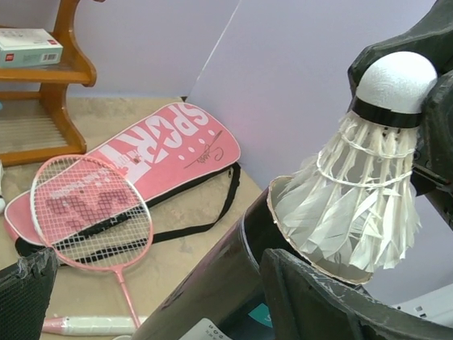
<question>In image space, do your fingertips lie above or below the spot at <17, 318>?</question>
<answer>The fingertips appear above the spot at <17, 318> in the image.</answer>
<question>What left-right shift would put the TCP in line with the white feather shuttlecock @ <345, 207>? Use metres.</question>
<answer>0.074 m to the right, roughly.</answer>
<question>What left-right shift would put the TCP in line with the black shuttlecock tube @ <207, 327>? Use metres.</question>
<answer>0.020 m to the right, roughly.</answer>
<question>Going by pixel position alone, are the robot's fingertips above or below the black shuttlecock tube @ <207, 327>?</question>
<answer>The robot's fingertips appear above the black shuttlecock tube @ <207, 327> in the picture.</answer>
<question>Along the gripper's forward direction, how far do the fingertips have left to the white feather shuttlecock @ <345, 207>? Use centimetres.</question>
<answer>About 1.2 cm, forward only.</answer>
